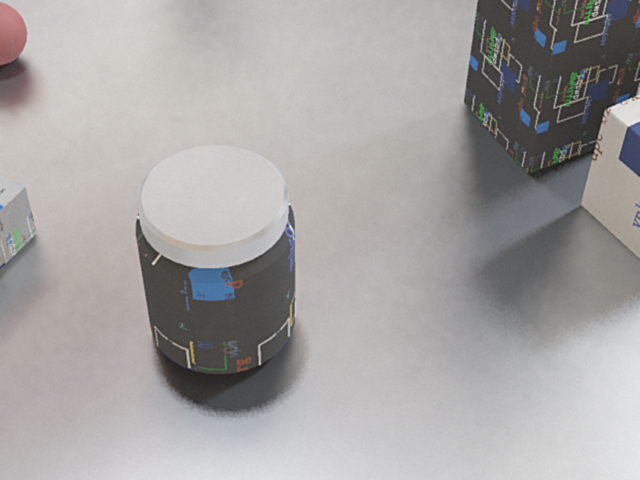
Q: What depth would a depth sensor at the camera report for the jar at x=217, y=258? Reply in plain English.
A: By my estimate, the jar at x=217, y=258 is 0.495 metres from the camera.
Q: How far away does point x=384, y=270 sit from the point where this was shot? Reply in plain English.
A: The distance from the camera to point x=384, y=270 comes out to 0.608 metres.
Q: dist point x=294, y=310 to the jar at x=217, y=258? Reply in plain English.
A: The Euclidean distance from point x=294, y=310 to the jar at x=217, y=258 measures 0.084 metres.
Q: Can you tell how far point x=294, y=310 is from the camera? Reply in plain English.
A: By my estimate, point x=294, y=310 is 0.567 metres from the camera.
